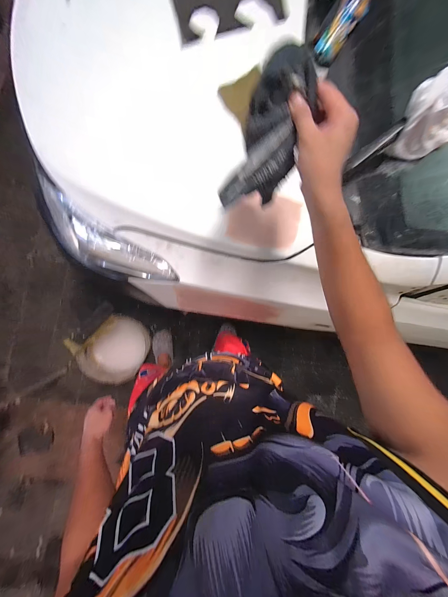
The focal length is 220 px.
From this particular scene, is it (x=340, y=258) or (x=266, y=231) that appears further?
(x=266, y=231)

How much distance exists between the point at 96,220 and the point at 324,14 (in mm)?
774

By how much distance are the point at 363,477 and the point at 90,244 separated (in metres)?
0.71

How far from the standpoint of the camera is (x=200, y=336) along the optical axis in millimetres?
1396

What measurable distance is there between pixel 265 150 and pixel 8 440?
1.79 m

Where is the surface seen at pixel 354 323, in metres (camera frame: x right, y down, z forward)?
(0.197, 0.038, 0.326)

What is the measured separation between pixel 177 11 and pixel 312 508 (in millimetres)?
942

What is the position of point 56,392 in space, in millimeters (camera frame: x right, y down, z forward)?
(-975, 545, 1256)

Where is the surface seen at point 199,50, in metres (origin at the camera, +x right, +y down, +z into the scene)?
(-0.059, -0.597, 0.519)

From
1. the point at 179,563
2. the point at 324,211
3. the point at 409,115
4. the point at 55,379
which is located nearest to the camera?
the point at 179,563

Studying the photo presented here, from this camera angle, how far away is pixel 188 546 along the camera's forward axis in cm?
17.7

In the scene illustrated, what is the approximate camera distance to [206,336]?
54.97 inches

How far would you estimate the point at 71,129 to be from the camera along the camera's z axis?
0.57 m

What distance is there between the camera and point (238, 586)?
0.15 m

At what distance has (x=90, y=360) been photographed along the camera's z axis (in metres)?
1.09

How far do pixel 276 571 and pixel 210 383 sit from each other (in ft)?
0.76

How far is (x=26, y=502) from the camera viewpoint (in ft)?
4.02

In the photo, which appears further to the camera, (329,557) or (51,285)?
(51,285)

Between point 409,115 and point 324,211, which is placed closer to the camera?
point 324,211

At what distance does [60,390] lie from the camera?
4.140 feet

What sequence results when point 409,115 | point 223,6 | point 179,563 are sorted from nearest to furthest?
point 179,563 < point 409,115 < point 223,6

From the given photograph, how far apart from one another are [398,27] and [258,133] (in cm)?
57.4

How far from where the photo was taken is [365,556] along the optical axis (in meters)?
0.14
